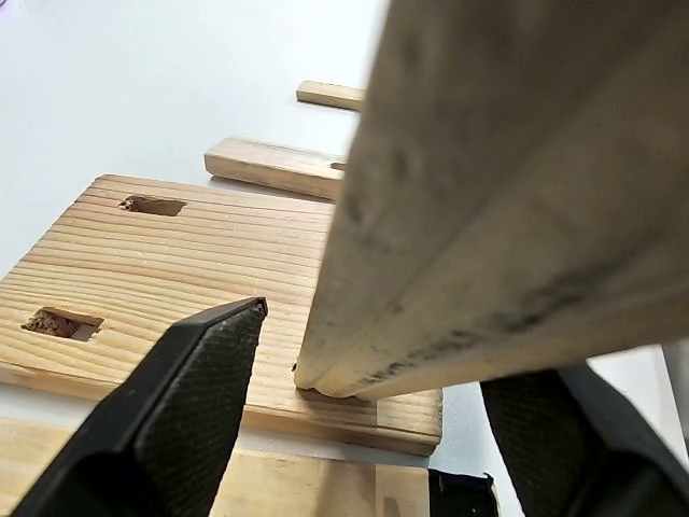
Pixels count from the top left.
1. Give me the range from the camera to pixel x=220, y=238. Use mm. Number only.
181
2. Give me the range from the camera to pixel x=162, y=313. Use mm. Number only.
150
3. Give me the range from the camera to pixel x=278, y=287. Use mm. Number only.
163
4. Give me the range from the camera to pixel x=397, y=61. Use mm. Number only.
35
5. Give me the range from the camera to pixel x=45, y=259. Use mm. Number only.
165
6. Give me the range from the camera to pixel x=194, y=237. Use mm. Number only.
180
